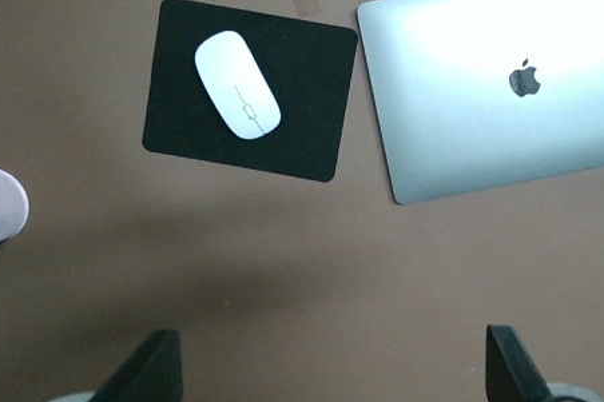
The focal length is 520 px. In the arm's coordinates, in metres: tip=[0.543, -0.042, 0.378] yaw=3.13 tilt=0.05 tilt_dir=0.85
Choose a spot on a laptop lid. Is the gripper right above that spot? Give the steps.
Laptop lid: pixel (529, 74)
Where the gripper would land: (371, 156)
Error right in the image ~ 0.162 m
Error up in the image ~ 0.083 m
Image right, in the arm's axes = (cos(yaw), sin(yaw)) = (cos(3.13), sin(3.13)) = (-1.000, 0.012)
Image up, in the arm's axes = (-sin(yaw), cos(yaw)) = (-0.012, -1.000)
Move = error right * image right + error up * image up = 0.162 * (-1.000, 0.012) + 0.083 * (-0.012, -1.000) = (-0.163, -0.081) m
New position = tip + move = (0.543, -0.042) + (-0.163, -0.081) = (0.380, -0.123) m
Length of the move = sqrt((-0.163)**2 + (-0.081)**2) = 0.182 m
Lined up (within 0.02 m)? 0.182 >= 0.02, so no
